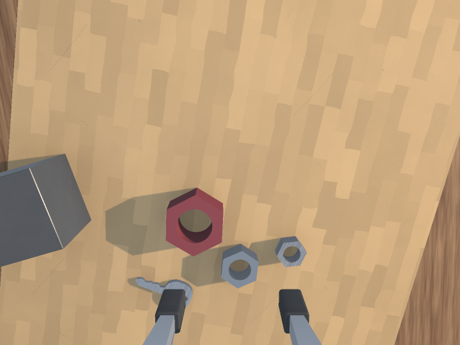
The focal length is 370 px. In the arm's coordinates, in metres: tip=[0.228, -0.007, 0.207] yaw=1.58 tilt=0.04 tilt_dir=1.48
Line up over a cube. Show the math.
Cube: pixel (39, 209)
Spot straight below the gripper: (224, 205)
Error right in the picture ≈ -0.109 m
Error up in the picture ≈ 0.016 m
Picture right, in the arm's axes = (cos(yaw), sin(yaw)) = (cos(1.58), sin(1.58)) = (-0.009, 1.000)
Picture up, in the arm's axes = (-sin(yaw), cos(yaw)) = (-1.000, -0.009)
Move = error right × picture right + error up × picture up = -0.109 × (-0.009, 1.000) + 0.016 × (-1.000, -0.009) = (-0.015, -0.109) m
Target = tip + move = (0.228, -0.007) + (-0.015, -0.109) = (0.213, -0.116) m
Distance to move = √((-0.015)² + (-0.109)²) = 0.110 m
Already lined up (within 0.02 m)? 0.110 ≥ 0.02, so no
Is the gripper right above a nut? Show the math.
Nut: pixel (191, 237)
Spot straight below the gripper: (224, 205)
Error right in the picture ≈ -0.024 m
Error up in the picture ≈ -0.019 m
Picture right, in the arm's axes = (cos(yaw), sin(yaw)) = (cos(1.58), sin(1.58)) = (-0.009, 1.000)
Picture up, in the arm's axes = (-sin(yaw), cos(yaw)) = (-1.000, -0.009)
Move = error right × picture right + error up × picture up = -0.024 × (-0.009, 1.000) + (-0.019) × (-1.000, -0.009) = (0.019, -0.024) m
Target = tip + move = (0.228, -0.007) + (0.019, -0.024) = (0.247, -0.031) m
Distance to move = √(0.019² + (-0.024)²) = 0.031 m
Lined up (within 0.02 m)? 0.031 ≥ 0.02, so no
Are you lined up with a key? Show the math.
Key: pixel (168, 285)
Spot straight below the gripper: (224, 205)
Error right in the picture ≈ -0.043 m
Error up in the picture ≈ -0.061 m
Picture right, in the arm's axes = (cos(yaw), sin(yaw)) = (cos(1.58), sin(1.58)) = (-0.009, 1.000)
Picture up, in the arm's axes = (-sin(yaw), cos(yaw)) = (-1.000, -0.009)
Move = error right × picture right + error up × picture up = -0.043 × (-0.009, 1.000) + (-0.061) × (-1.000, -0.009) = (0.061, -0.042) m
Target = tip + move = (0.228, -0.007) + (0.061, -0.042) = (0.289, -0.049) m
Distance to move = √(0.061² + (-0.042)²) = 0.074 m
Lined up (within 0.02 m)? 0.074 ≥ 0.02, so no
